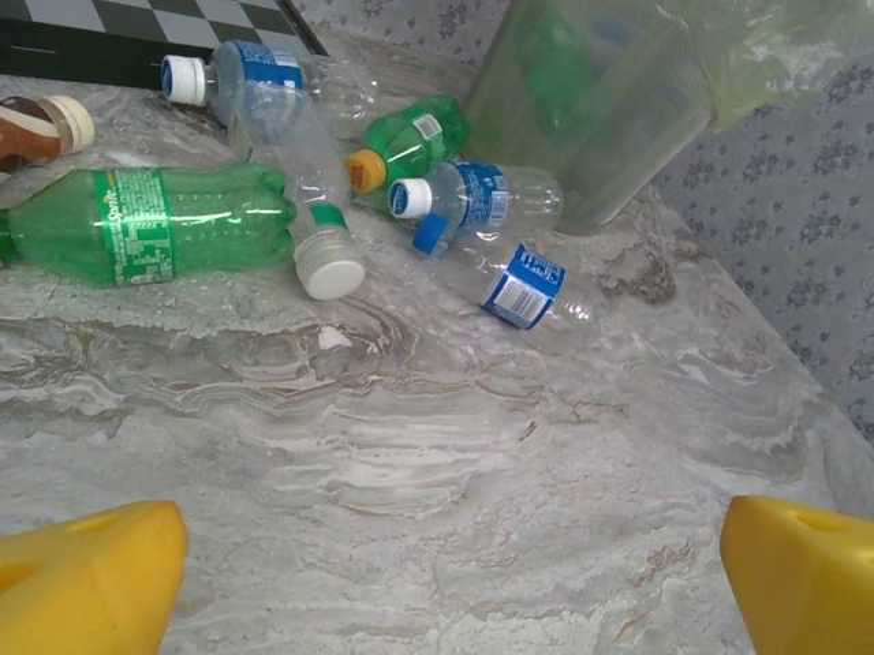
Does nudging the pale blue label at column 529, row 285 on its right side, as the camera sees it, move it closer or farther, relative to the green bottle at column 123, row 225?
closer
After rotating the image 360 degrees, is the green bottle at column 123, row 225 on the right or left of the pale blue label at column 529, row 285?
left
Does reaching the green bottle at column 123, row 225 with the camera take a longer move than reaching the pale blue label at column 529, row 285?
no
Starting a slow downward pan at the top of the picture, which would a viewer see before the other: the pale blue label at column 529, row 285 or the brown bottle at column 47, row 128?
the brown bottle
